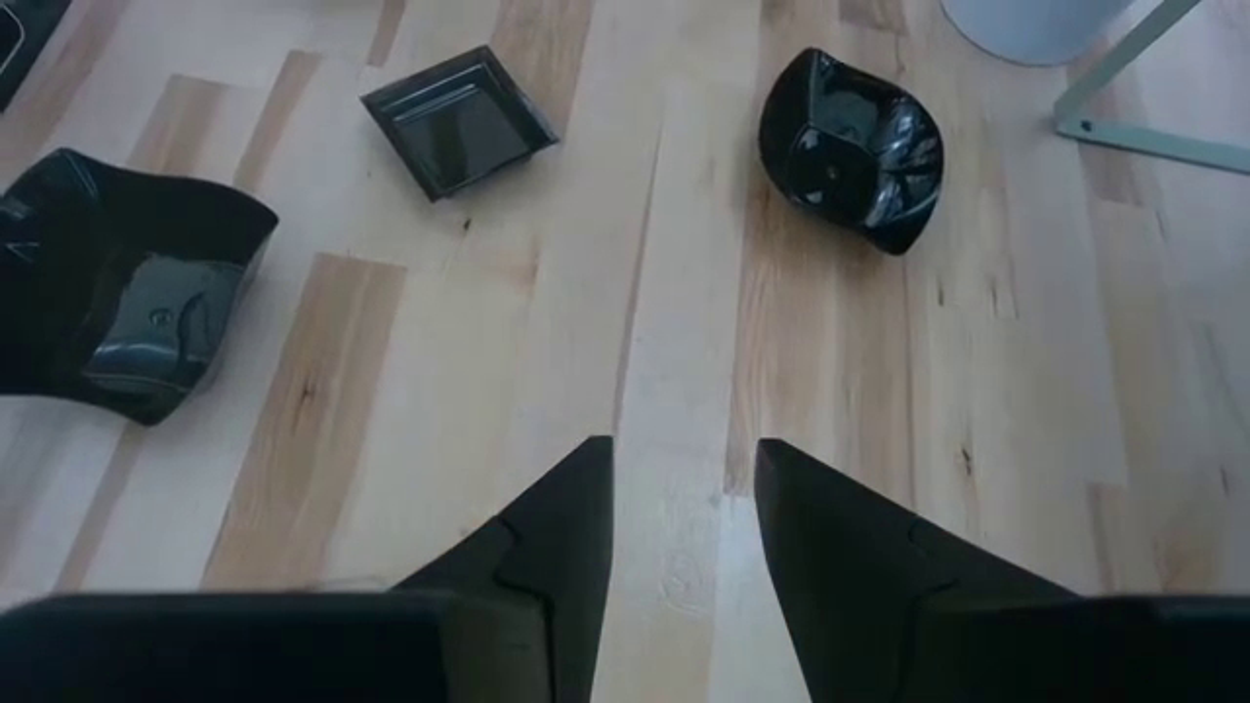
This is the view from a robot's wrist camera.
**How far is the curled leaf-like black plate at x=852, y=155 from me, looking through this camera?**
28.6 cm.

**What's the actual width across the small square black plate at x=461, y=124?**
6.1 cm.

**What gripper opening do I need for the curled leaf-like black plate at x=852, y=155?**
8.5 cm.

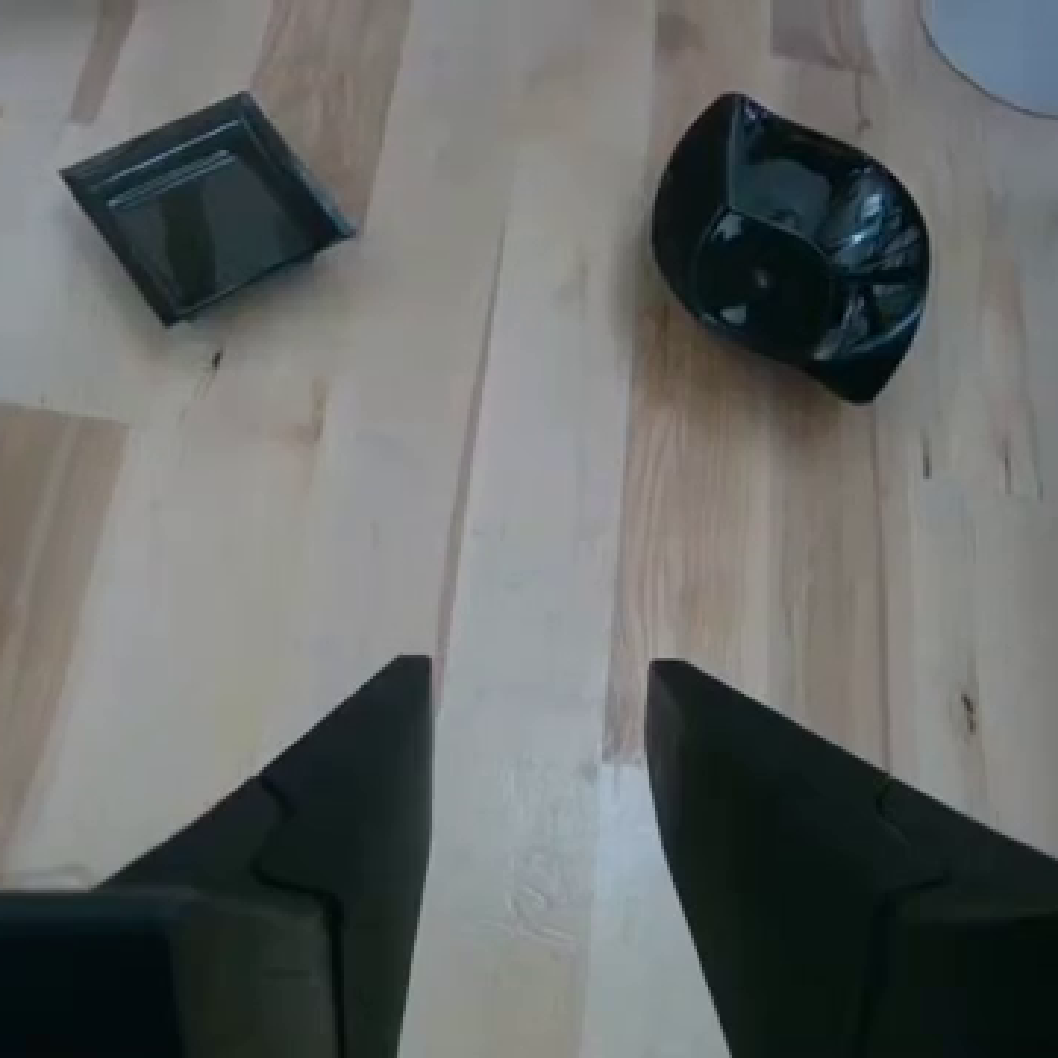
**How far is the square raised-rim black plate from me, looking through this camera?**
28.2 cm.

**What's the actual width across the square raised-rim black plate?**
6.1 cm.

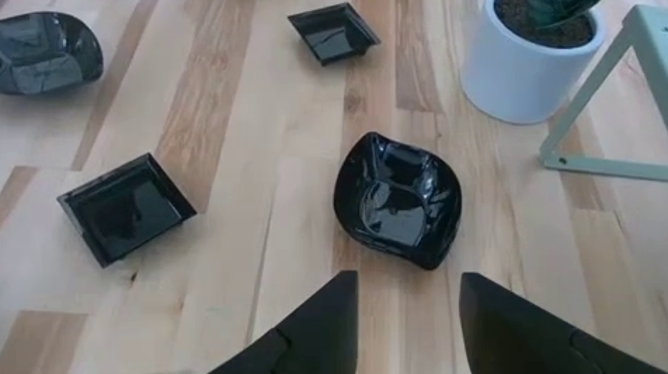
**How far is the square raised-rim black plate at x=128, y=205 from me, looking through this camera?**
29.4 cm.

